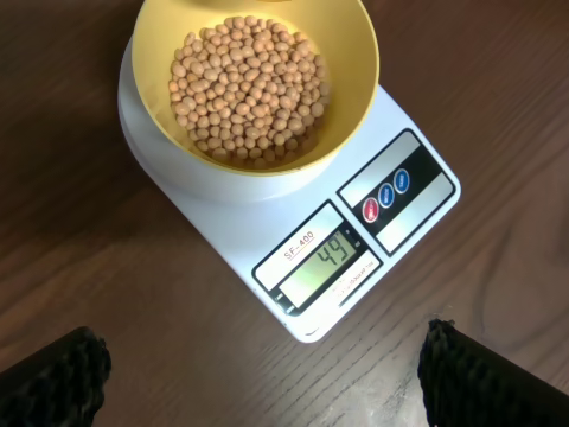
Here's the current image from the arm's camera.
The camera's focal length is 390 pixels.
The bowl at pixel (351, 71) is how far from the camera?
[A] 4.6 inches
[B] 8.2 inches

[B] 8.2 inches

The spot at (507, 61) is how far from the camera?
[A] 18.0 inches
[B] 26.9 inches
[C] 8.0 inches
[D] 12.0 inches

[D] 12.0 inches

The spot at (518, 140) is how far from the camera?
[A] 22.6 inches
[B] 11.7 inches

[B] 11.7 inches

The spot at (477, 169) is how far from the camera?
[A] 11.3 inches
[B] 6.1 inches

[A] 11.3 inches

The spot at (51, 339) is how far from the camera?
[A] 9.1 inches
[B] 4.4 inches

[A] 9.1 inches

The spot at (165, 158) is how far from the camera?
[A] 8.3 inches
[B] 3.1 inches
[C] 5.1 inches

[A] 8.3 inches

